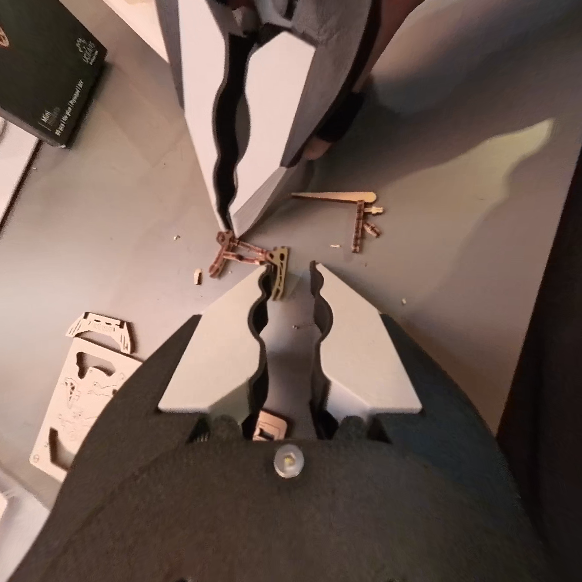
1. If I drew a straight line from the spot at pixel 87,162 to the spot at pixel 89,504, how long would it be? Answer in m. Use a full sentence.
The direct distance between the spot at pixel 87,162 and the spot at pixel 89,504 works out to 0.26 meters.
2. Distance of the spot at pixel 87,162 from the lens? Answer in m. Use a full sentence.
In this image, the depth of the spot at pixel 87,162 is roughly 0.21 meters.
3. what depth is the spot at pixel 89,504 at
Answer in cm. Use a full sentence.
The camera is separated from the spot at pixel 89,504 by 5 centimeters.
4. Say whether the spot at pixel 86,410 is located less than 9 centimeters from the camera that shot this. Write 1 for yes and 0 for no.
0
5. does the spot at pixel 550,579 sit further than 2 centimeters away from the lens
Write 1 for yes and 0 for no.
1
